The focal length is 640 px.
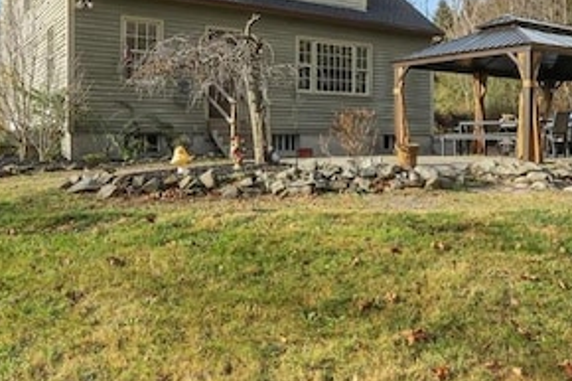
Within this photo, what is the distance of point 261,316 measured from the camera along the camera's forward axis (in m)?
4.10

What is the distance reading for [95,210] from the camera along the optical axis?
6701mm

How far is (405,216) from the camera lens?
6139 millimetres

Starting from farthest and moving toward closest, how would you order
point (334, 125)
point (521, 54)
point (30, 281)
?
1. point (334, 125)
2. point (521, 54)
3. point (30, 281)

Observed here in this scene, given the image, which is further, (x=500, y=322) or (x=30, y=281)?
(x=30, y=281)

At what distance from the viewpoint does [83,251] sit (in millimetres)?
5242

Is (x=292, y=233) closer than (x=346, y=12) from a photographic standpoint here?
Yes

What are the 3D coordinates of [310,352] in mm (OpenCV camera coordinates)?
(144, 909, 3659)

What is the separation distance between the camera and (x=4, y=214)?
674 cm

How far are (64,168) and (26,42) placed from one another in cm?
393

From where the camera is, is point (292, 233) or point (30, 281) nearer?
point (30, 281)

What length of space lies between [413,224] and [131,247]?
2.49 m

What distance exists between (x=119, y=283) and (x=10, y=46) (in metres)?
10.9

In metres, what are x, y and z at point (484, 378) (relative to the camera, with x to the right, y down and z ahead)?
(1.04, 0.98, 3.38)

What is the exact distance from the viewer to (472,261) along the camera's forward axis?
15.8 ft

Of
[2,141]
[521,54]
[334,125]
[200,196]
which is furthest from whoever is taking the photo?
[334,125]

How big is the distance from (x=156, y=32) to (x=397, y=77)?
17.8 ft

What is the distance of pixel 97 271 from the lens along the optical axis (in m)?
4.78

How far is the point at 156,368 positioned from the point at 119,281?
1.20m

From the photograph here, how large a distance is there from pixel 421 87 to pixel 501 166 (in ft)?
28.3

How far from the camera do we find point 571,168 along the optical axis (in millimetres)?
9943

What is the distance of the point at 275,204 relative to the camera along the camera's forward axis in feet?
23.0

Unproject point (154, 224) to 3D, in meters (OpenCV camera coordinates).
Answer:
(-1.22, 0.30, 6.03)
